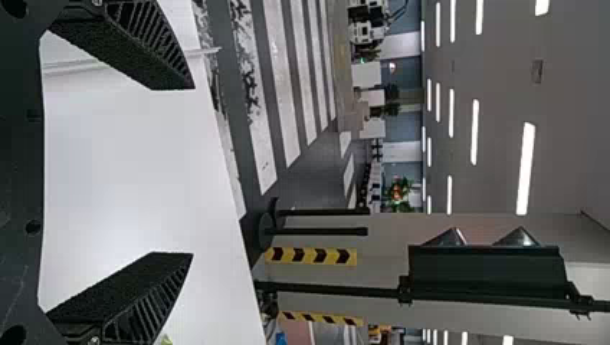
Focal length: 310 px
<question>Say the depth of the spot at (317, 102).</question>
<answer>Roughly 4829 millimetres</answer>
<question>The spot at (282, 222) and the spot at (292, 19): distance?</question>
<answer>Roughly 2433 millimetres</answer>
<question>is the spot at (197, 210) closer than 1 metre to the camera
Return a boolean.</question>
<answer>True</answer>
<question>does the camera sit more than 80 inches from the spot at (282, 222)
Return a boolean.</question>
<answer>True</answer>
